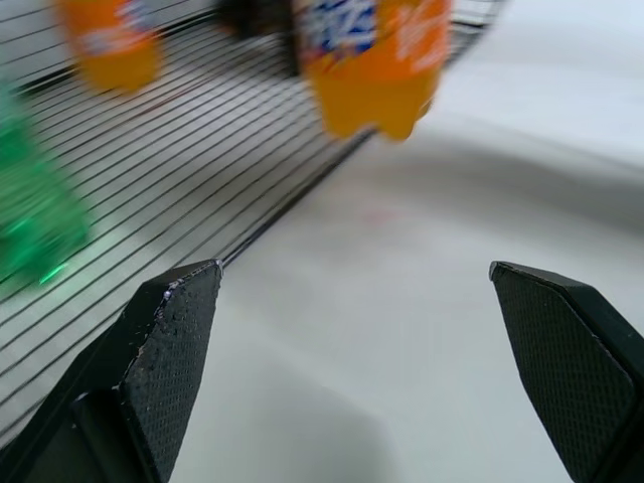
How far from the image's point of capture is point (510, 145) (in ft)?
0.82

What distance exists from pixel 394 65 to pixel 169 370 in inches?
5.08

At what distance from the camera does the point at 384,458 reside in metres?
0.13

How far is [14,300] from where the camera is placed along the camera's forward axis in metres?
0.19

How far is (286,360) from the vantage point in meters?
0.16

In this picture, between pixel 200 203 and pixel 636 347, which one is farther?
pixel 200 203

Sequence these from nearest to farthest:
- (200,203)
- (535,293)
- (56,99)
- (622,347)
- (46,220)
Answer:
(622,347)
(535,293)
(46,220)
(200,203)
(56,99)

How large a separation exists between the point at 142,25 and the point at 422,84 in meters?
0.23

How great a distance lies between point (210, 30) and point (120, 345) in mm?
406

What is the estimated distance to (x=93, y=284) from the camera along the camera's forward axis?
0.19m

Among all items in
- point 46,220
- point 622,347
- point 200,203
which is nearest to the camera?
point 622,347

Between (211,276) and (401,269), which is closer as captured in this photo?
(211,276)

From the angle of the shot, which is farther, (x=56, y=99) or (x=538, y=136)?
(x=56, y=99)

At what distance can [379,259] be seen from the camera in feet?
0.63

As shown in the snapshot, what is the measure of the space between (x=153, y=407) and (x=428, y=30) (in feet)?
0.48

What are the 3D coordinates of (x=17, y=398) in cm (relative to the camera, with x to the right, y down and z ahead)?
(-12.0, 6.1, 15.4)

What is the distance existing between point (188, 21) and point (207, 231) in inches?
11.62

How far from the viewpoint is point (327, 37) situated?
149 mm

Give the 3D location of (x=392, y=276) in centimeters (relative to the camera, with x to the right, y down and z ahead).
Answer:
(3.3, 1.5, 18.4)

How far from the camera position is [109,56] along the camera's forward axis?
274 mm

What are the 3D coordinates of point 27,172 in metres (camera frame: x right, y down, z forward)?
(-0.125, -0.030, 0.167)

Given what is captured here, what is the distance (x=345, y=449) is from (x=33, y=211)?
164 millimetres

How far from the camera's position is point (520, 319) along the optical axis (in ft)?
0.29
